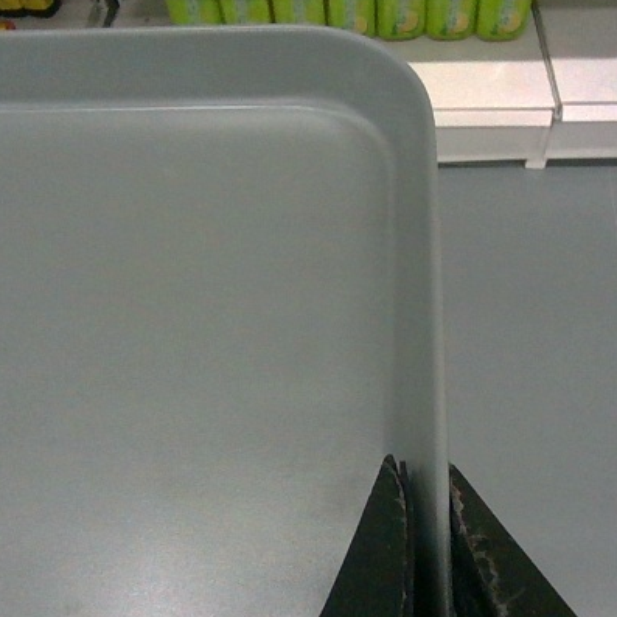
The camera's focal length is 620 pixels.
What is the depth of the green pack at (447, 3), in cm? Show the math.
Actual span ≈ 9.1 cm
Edge pixels: (428, 3), (477, 5)
Span in pixels = √((477 − 428)² + (5 − 3)²) = 49 px
Distance from the camera = focal length × actual span / span in pixels = 620 × 9.1 / 49 = 115.1 cm
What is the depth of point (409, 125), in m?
0.129
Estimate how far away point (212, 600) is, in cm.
9.7
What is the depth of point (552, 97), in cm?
114.5
